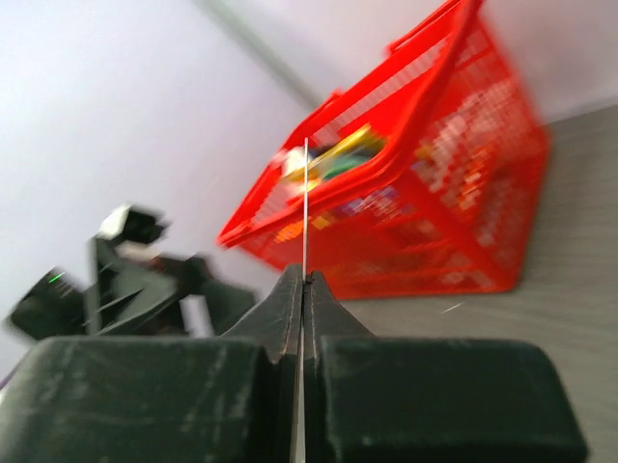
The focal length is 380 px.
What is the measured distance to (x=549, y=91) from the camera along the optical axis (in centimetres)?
55.2

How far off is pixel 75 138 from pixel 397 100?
595 mm

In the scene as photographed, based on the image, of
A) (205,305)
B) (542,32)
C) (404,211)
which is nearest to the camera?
(404,211)

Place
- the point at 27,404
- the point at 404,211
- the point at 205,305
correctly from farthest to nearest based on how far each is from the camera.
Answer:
the point at 205,305
the point at 404,211
the point at 27,404

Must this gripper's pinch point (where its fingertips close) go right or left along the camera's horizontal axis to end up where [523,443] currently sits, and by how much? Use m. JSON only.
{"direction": "right", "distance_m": 0.020}

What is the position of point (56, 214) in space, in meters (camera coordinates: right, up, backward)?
(-0.472, 0.031, -0.696)

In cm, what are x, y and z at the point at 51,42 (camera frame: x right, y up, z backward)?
(-47.6, 34.7, -68.8)

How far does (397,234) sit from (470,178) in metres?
0.092

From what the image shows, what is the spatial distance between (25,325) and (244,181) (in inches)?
21.70

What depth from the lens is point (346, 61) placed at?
0.753m

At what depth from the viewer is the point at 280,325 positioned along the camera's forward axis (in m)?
0.088

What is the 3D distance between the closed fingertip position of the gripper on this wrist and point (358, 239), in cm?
30.3

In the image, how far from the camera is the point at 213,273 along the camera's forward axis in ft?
1.350

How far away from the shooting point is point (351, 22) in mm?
665

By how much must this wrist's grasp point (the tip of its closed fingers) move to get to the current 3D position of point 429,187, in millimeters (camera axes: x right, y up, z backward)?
(109, 57, -188)

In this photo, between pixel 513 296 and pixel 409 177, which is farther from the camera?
pixel 513 296

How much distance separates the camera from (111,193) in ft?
2.420

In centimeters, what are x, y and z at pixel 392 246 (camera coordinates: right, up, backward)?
(9.3, -1.7, -42.9)

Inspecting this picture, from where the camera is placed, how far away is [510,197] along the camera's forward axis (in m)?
0.424

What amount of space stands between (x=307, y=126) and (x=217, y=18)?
0.337 meters

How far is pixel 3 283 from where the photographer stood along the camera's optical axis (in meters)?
0.661

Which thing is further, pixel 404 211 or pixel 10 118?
pixel 10 118

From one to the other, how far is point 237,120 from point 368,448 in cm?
88.0

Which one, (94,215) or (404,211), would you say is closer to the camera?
(404,211)

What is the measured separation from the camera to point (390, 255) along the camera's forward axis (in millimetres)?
450

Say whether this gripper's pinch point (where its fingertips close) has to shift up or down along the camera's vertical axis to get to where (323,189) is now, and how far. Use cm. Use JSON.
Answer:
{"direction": "up", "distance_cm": 5.8}

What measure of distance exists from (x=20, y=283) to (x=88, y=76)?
1.322 feet
